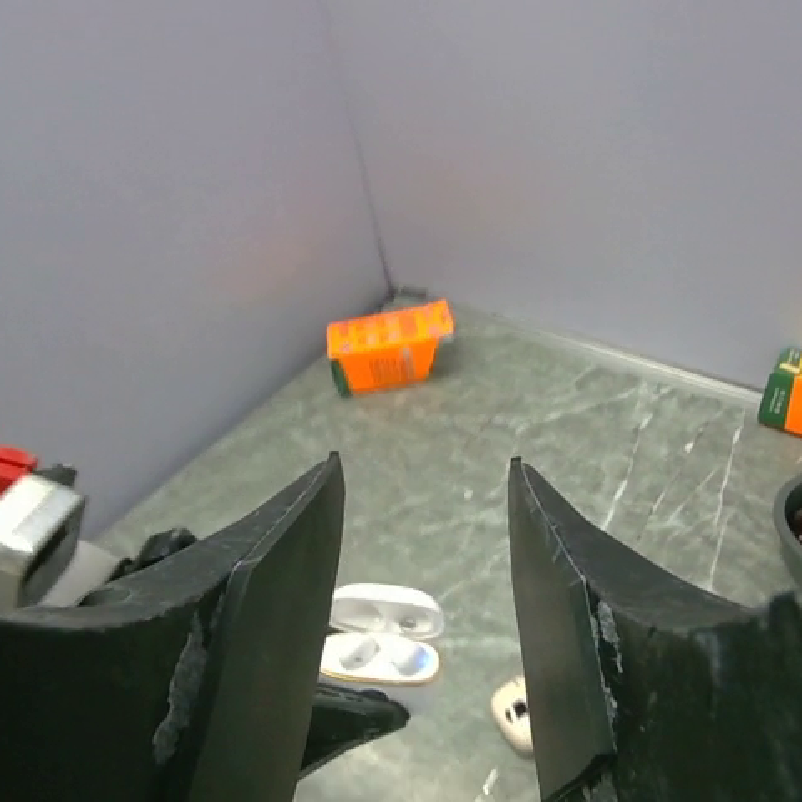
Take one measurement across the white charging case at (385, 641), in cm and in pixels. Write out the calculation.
Real size: about 4.2 cm
Edge pixels: (376, 691), (397, 586)
Size in the image = sqrt((397 - 376)^2 + (691 - 586)^2) = 107 px
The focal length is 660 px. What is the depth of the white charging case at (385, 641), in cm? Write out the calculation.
Distance = focal length * real size / size in the image = 660 * 4.2 / 107 = 25.9 cm
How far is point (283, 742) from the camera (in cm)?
10.0
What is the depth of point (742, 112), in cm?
62.3
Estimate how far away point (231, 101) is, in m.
0.746
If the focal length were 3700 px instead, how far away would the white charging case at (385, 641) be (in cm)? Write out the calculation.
Distance = focal length * real size / size in the image = 3700 * 4.2 / 107 = 145.2 cm
